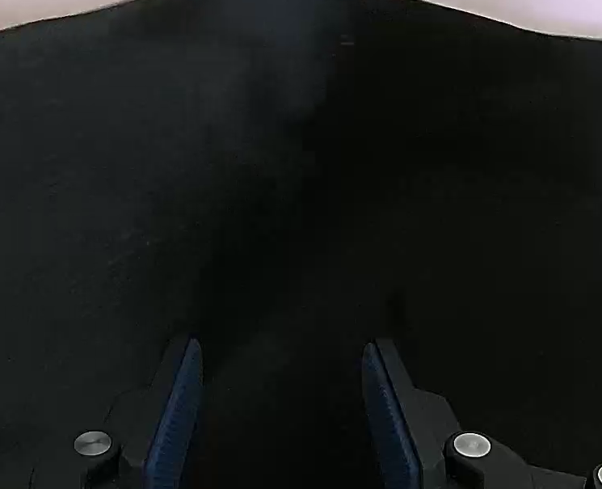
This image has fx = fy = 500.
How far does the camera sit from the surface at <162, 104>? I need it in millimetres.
136 mm
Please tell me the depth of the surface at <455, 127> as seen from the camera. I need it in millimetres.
174 mm
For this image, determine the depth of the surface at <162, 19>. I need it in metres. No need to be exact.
0.15 m
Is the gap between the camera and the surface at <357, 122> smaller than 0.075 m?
No
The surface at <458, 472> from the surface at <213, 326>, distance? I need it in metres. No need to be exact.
0.07 m
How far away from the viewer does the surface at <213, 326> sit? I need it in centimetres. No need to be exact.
13 cm
